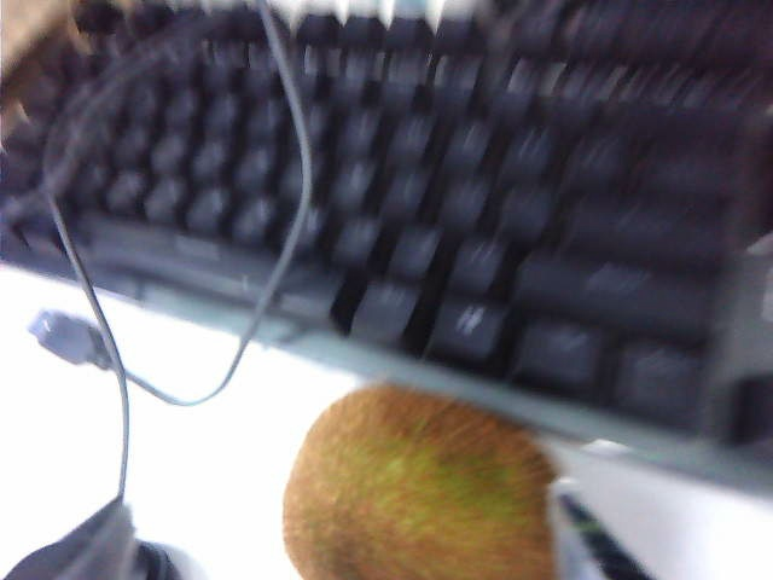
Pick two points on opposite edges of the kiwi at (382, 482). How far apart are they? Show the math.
True size ≈ 6.4 cm
Edge pixels: (288, 482), (552, 482)
Size in the image = 552 - 288 = 264 px
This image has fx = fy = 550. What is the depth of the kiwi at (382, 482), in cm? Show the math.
Depth = focal length × true size / size in the image = 550 × 6.4 / 264 = 13.3 cm
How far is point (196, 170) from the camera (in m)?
0.20
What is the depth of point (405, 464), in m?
0.13
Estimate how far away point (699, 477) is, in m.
0.13
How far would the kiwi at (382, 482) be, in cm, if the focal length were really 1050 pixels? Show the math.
Depth = focal length × true size / size in the image = 1050 × 6.4 / 264 = 25.5 cm
